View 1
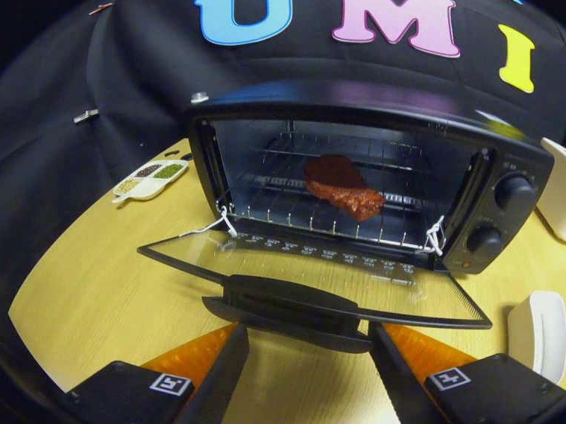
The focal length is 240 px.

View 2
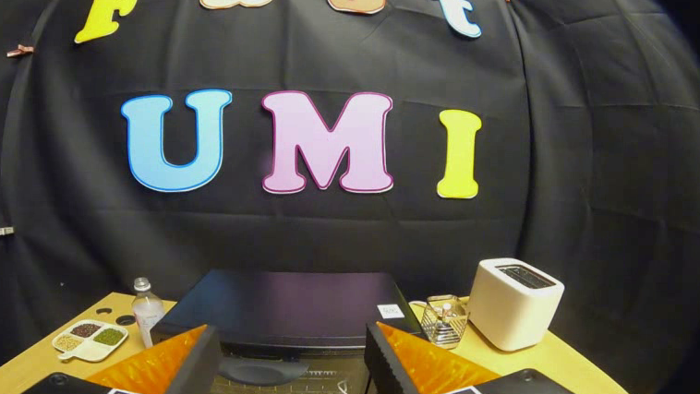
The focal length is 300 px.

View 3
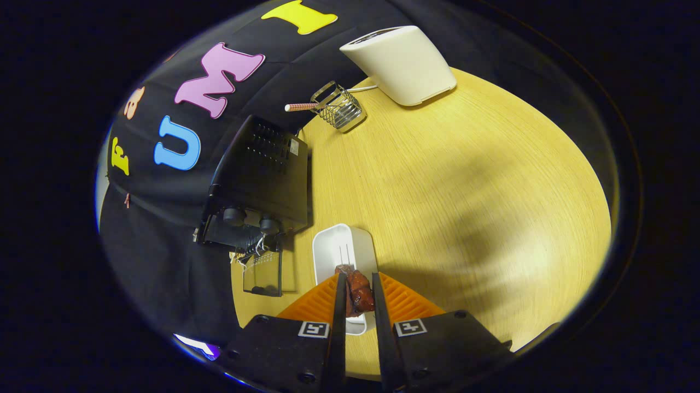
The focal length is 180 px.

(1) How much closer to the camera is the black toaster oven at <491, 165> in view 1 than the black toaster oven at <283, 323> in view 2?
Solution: 7.2 inches.
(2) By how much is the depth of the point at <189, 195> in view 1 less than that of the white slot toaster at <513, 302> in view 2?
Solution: 2.6 inches.
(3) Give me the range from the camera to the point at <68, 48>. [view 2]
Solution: 21.8 inches.
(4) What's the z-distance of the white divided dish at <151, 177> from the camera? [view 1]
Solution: 18.3 inches.
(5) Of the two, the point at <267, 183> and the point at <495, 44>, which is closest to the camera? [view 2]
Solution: The point at <267, 183>.
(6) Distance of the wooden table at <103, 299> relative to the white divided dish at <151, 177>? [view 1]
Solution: 12.4 inches.
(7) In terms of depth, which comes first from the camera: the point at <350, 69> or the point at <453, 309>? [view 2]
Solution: The point at <453, 309>.
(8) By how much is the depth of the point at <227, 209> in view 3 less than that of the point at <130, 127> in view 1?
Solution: 19.1 inches.
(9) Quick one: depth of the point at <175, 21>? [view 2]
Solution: 26.0 inches.
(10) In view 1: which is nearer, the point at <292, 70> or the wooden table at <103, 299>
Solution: The wooden table at <103, 299>.
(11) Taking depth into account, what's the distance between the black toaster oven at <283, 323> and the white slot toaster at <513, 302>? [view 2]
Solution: 16.9 inches.
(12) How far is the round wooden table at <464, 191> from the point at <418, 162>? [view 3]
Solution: 3.1 inches.
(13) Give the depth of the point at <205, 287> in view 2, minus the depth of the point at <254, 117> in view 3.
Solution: 3.4 inches.
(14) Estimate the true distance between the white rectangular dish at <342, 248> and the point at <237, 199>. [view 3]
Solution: 6.5 inches.
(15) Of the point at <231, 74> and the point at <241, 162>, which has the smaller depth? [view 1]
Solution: The point at <241, 162>.
